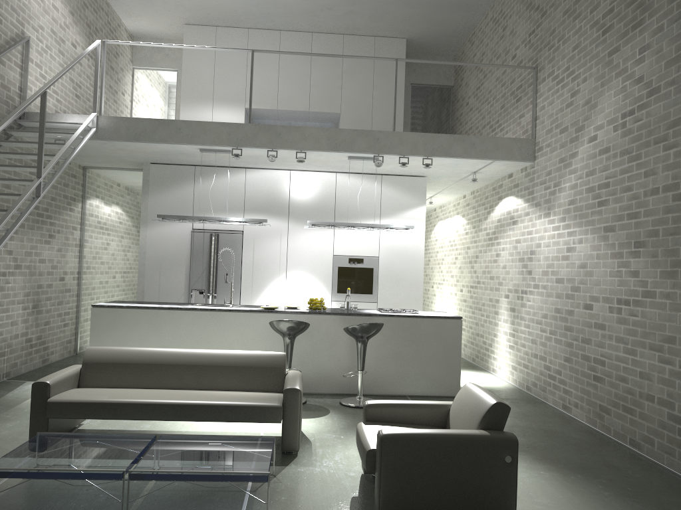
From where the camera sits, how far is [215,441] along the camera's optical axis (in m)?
4.08

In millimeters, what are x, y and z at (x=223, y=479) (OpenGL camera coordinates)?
(-685, -1313, -3441)

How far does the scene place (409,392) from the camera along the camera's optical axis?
7089 millimetres

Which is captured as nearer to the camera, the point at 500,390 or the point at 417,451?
the point at 417,451

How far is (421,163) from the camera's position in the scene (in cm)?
811

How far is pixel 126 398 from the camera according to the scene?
15.1 feet

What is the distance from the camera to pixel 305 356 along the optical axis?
7.02 m

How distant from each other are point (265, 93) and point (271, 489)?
856 cm

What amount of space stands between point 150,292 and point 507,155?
17.9 ft

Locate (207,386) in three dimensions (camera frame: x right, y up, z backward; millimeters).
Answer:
(-1173, -1167, -5213)

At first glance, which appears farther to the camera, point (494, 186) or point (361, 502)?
point (494, 186)

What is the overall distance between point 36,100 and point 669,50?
7251 mm

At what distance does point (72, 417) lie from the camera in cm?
451

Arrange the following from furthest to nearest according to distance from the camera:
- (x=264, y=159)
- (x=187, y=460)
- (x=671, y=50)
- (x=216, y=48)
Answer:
(x=264, y=159) > (x=216, y=48) > (x=671, y=50) > (x=187, y=460)

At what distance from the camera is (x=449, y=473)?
11.3 ft

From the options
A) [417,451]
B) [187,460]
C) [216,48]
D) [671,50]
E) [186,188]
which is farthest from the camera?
[186,188]

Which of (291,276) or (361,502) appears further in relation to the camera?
(291,276)

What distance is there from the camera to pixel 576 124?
21.4ft

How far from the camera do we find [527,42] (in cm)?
810

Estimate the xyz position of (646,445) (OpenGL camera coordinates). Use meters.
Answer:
(2.59, -1.61, -4.99)

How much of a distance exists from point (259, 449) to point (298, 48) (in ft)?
29.2

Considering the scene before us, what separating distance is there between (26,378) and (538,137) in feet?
23.4

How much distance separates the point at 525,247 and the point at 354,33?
18.7 feet
